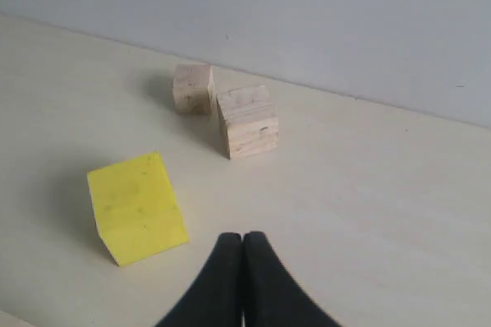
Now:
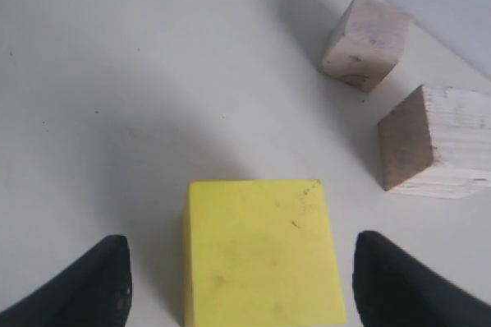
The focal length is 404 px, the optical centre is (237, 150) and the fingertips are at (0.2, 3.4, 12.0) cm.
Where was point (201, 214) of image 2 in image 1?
[94, 183]
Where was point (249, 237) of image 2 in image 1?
[121, 186]
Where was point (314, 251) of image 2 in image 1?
[156, 180]
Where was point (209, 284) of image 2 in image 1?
[103, 211]
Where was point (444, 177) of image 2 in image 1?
[244, 134]
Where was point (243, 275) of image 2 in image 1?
[120, 202]
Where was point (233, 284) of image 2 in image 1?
[115, 207]
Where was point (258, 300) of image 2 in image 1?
[129, 209]
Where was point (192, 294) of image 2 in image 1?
[96, 219]
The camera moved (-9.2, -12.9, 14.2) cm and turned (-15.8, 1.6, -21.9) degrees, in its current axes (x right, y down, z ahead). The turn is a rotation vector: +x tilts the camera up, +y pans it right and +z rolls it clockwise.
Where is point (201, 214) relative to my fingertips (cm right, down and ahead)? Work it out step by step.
Same point in image 1: (94, 183)
Lens distortion: small
Without the rotation = (94, 183) rotated by (15.8, -1.6, 21.9) degrees = (96, 12)
Shift in y = 12 - 214 = -202 px
Pixels from centre = 12 - 150 = -138 px
Depth = (focal length * move down - pixels from centre * move ahead) / shift = (404 * (-12.9) - (-138) * 14.2) / (-202) = (-5211.6 - (-1959.6)) / (-202) = -3252 / (-202) = 16.1 cm
Right of the camera = (x - centre x) * depth / focal length = (201 - 237) * 16.1 / 404 = -1.4 cm
Down from the camera = (y - centre y) * depth / focal length = (214 - 150) * 16.1 / 404 = 2.6 cm
From the fingertips = (right, down, depth) - fingertips = (-1.4, 2.6, 16.1) - (0.2, 3.4, 12.0) = (-1.6, -0.8, 4.1) cm
Is that point where the fingertips would close? no
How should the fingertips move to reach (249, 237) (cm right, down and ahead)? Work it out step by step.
Same point in image 1: (121, 186)
Lens distortion: small
Without the rotation = (121, 186) rotated by (15.8, -1.6, 21.9) degrees = (122, 26)
Shift in y = 26 - 237 = -211 px
Pixels from centre = 26 - 150 = -124 px
Depth = (focal length * move down - pixels from centre * move ahead) / shift = (404 * (-12.9) - (-124) * 14.2) / (-211) = (-5211.6 - (-1760.8)) / (-211) = -3450.8 / (-211) = 16.4 cm
Right of the camera = (x - centre x) * depth / focal length = (249 - 237) * 16.4 / 404 = 0.5 cm
Down from the camera = (y - centre y) * depth / focal length = (237 - 150) * 16.4 / 404 = 3.5 cm
From the fingertips = (right, down, depth) - fingertips = (0.5, 3.5, 16.4) - (0.2, 3.4, 12.0) = (0.3, 0.1, 4.4) cm
Is that point where the fingertips would close? no
